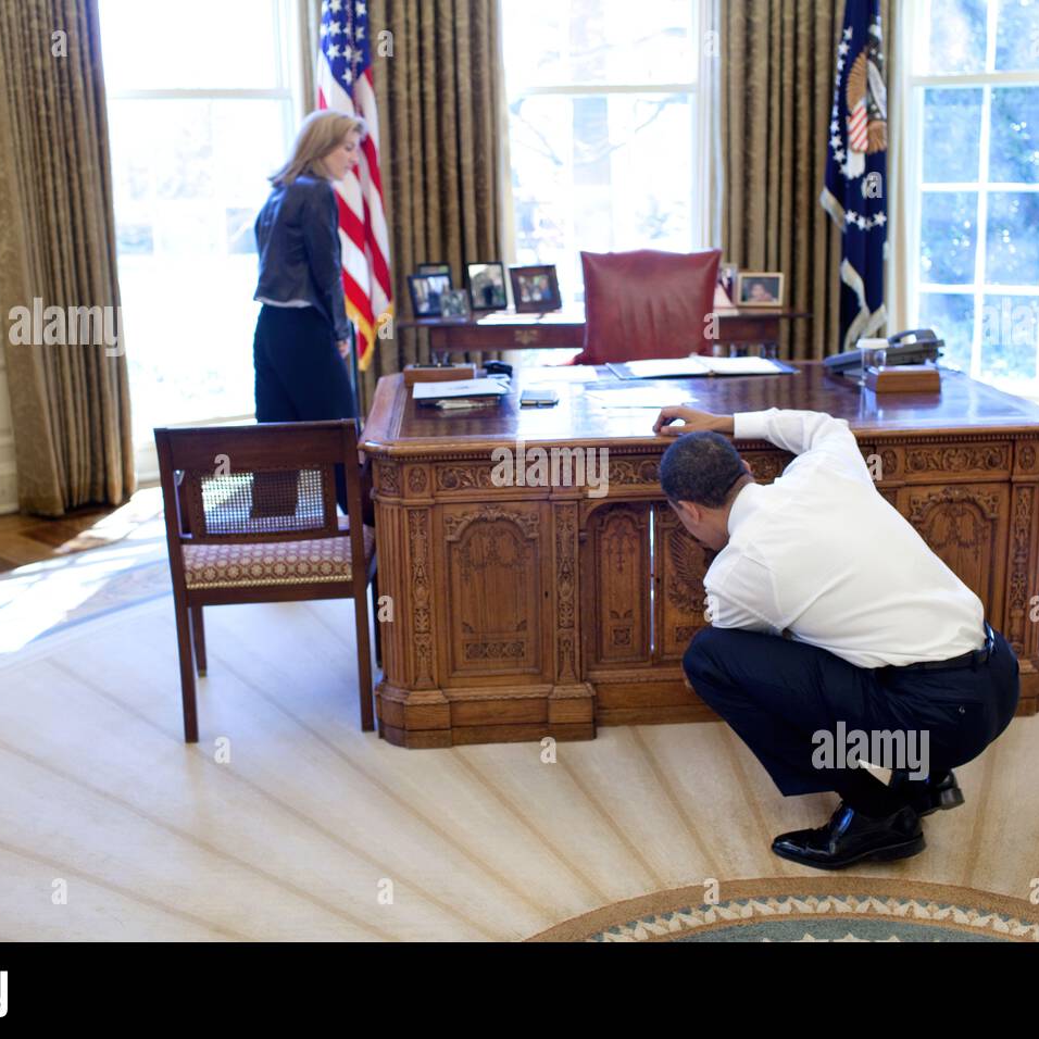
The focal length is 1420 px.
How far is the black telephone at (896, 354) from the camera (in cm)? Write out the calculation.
Edges: (824, 359), (943, 343)
True size across the line of sight ≈ 38.0 cm
Apparent size = √((943 − 824)² + (359 − 343)²) = 120 px
Distance = focal length × true size ÷ apparent size = 1420 × 38.0 ÷ 120 = 449.7 cm
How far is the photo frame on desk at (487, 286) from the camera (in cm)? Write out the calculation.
Edges: (486, 261), (486, 312)
True size across the line of sight ≈ 23.8 cm
Apparent size = 312 − 261 = 51 px
Distance = focal length × true size ÷ apparent size = 1420 × 23.8 ÷ 51 = 662.7 cm
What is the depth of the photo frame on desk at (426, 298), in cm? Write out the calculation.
Edges: (429, 273), (429, 318)
True size across the line of sight ≈ 20.9 cm
Apparent size = 318 − 273 = 45 px
Distance = focal length × true size ÷ apparent size = 1420 × 20.9 ÷ 45 = 659.5 cm
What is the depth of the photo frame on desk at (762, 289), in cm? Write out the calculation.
Edges: (732, 289), (785, 289)
True size across the line of sight ≈ 24.8 cm
Apparent size = 785 − 732 = 53 px
Distance = focal length × true size ÷ apparent size = 1420 × 24.8 ÷ 53 = 664.5 cm
